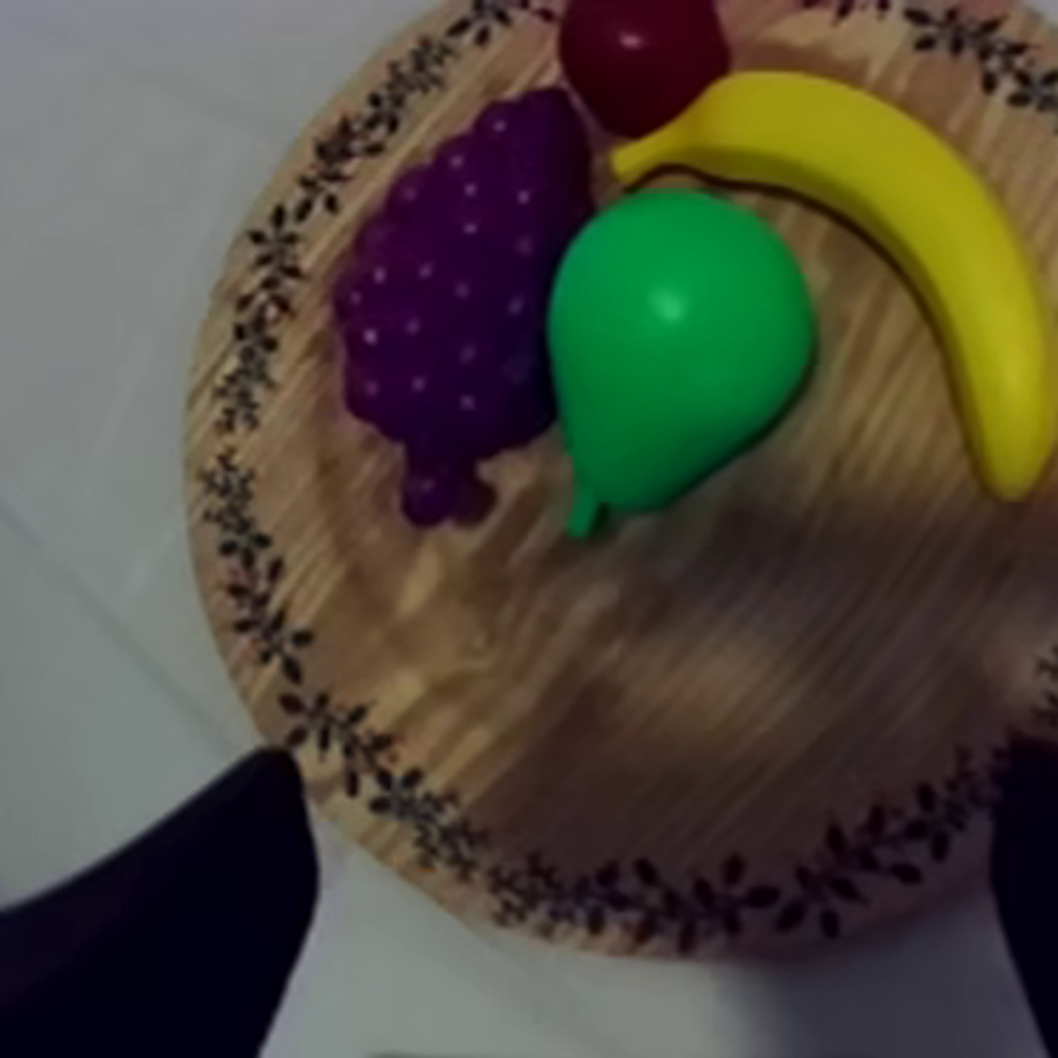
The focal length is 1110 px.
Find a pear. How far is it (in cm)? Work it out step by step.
Position in the image: (671, 346)
Opposite edges: (665, 190), (699, 482)
Span in pixels = √((699 − 665)² + (482 − 190)²) = 294 px
True span ≈ 7.1 cm
Distance from the camera = focal length × true span / span in pixels = 1110 × 7.1 / 294 = 26.8 cm
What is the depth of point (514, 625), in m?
0.30
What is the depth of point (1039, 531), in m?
0.27
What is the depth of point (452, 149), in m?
0.28
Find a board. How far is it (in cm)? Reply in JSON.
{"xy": [848, 688], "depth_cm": 27.2}
